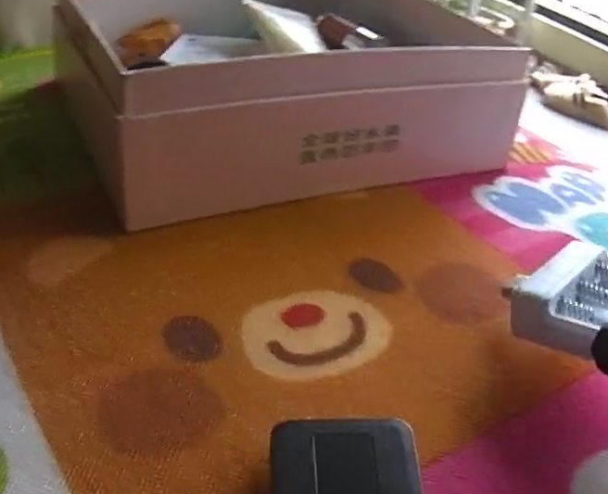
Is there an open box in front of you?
Yes, there is an open box in front of you.
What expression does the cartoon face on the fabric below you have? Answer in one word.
Smiling
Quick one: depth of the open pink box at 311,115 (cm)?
28.4
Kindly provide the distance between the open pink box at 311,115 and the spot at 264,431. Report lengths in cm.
14.0
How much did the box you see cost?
I can't tell from the photo.
